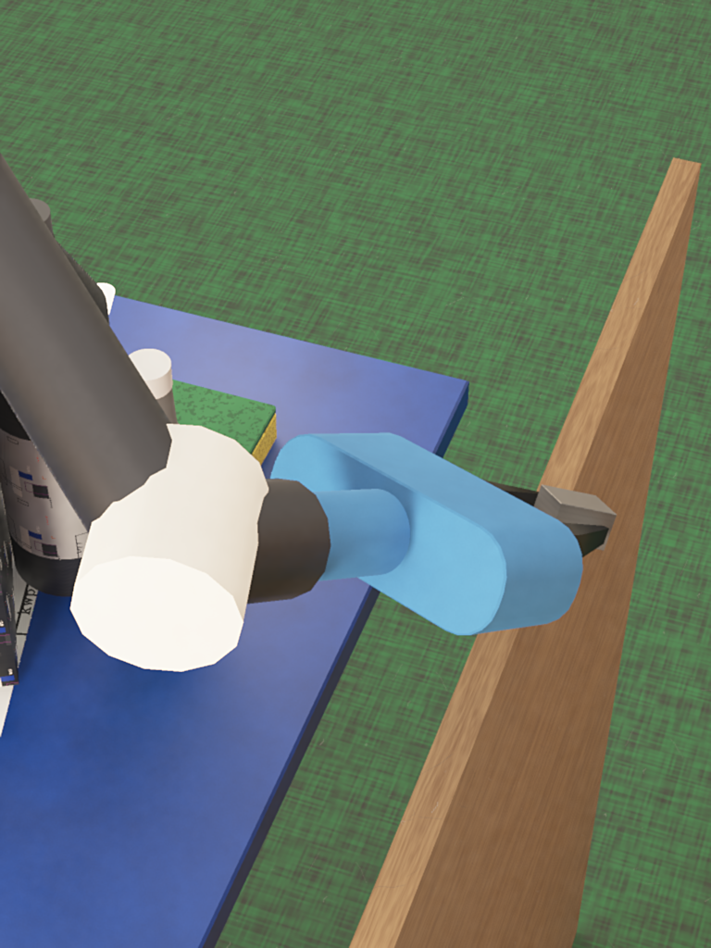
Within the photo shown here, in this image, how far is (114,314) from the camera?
1.615 m

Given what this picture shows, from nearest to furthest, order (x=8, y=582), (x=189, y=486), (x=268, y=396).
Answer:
(x=189, y=486)
(x=8, y=582)
(x=268, y=396)

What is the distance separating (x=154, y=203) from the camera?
9.723ft

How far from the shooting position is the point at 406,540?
2.932 feet

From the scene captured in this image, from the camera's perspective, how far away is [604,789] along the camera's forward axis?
2.195 metres

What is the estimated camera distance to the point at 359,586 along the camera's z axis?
140.1 cm

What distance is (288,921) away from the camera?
2.070 m

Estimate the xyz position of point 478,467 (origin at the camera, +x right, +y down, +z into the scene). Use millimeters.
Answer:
(163, -9, 2561)

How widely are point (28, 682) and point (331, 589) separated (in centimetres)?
22.7

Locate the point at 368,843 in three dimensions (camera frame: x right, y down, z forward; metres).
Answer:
(0.015, 0.410, 2.141)

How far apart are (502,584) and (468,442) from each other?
173.4cm

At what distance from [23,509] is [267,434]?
224mm

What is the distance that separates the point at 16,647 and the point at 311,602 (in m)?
0.211

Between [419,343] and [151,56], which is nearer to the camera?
[419,343]

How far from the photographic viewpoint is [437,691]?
2294 millimetres

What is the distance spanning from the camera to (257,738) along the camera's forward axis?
1304 mm

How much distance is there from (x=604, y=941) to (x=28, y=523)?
980 mm

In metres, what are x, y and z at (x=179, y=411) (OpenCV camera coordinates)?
(-0.135, -0.048, 1.482)

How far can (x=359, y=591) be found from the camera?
1.398 meters

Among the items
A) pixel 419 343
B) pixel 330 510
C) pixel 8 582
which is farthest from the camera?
pixel 419 343

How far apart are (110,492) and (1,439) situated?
21.00 inches

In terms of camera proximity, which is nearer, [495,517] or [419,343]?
[495,517]

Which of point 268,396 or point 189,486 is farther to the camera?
point 268,396
